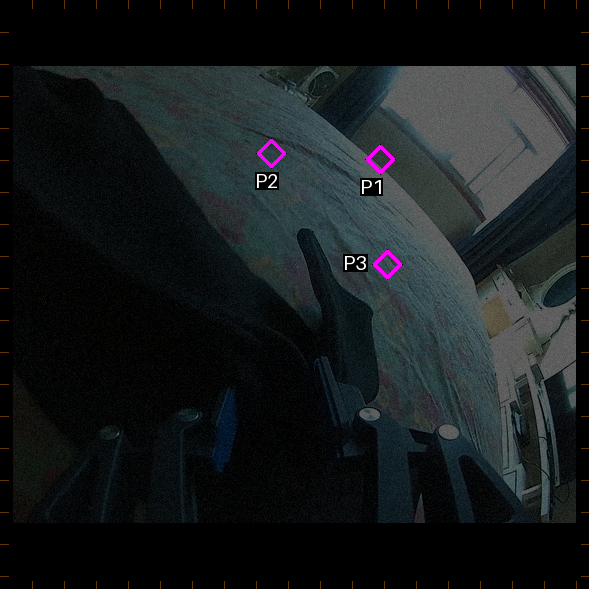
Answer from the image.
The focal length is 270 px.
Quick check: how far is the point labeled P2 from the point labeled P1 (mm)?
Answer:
2708
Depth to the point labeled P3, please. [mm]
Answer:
460
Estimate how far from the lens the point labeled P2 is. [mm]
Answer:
443
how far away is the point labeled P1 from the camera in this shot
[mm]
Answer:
2613
